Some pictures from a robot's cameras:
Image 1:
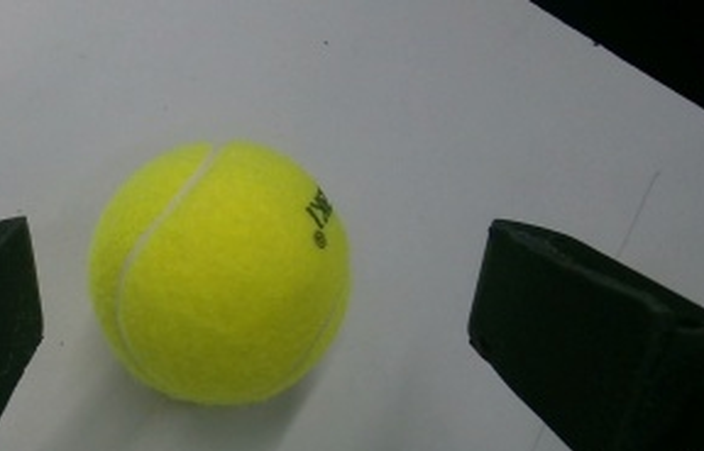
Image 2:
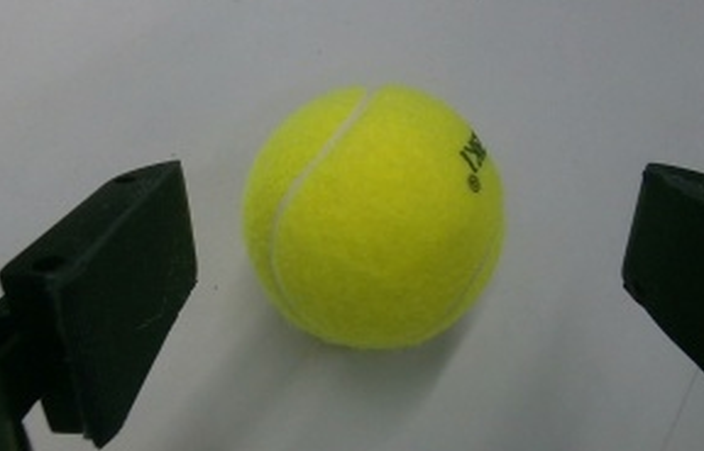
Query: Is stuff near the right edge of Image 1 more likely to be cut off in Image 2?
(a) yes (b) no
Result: a
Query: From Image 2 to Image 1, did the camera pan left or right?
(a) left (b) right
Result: b
